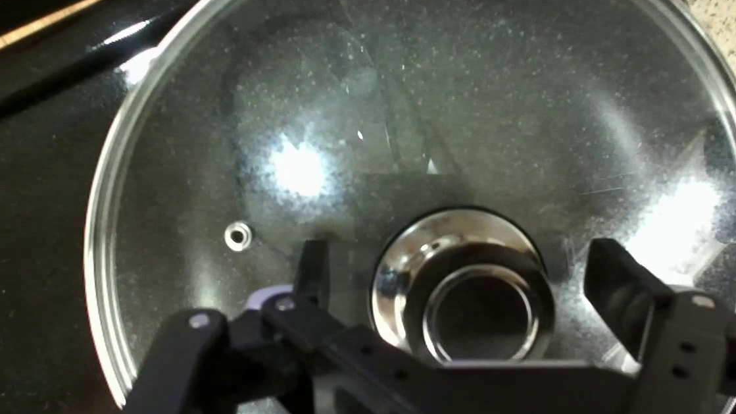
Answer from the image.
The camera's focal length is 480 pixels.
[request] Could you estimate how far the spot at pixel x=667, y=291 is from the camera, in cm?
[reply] Around 12.5 cm.
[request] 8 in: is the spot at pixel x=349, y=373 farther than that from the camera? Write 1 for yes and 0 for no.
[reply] 0
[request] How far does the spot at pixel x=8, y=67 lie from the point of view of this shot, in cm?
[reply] 23.0 cm or so.
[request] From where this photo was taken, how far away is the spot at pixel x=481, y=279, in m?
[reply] It's about 0.156 m away.
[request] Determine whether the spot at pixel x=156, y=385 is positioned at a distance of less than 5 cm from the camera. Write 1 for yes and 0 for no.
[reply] 0
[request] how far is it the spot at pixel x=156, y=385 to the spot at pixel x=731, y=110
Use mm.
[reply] Roughly 221 mm in a straight line.
